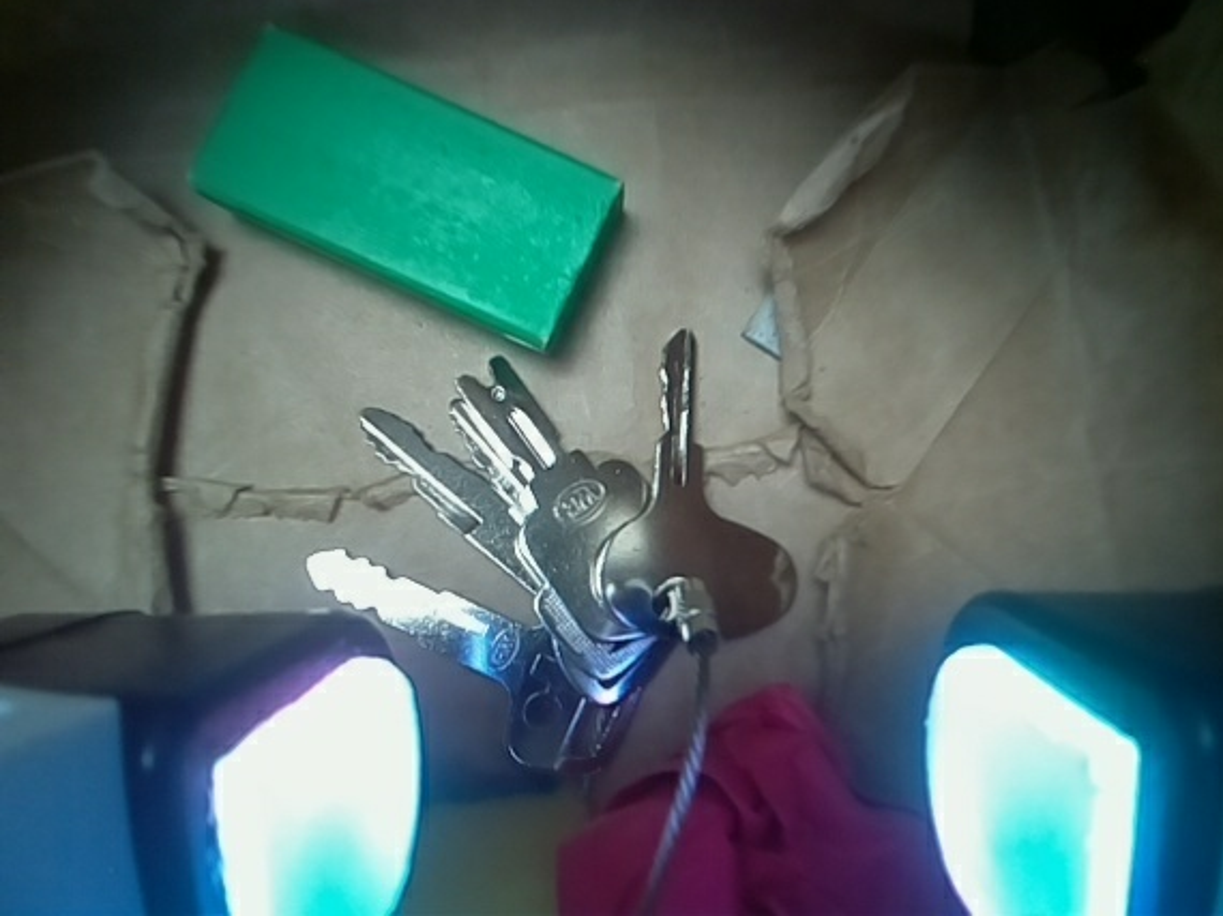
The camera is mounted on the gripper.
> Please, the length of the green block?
About 6.2 cm.
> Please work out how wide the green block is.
Something like 2.9 cm.
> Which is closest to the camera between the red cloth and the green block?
Looks like the red cloth.
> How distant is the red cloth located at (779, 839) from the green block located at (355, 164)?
Just about 10.8 cm.
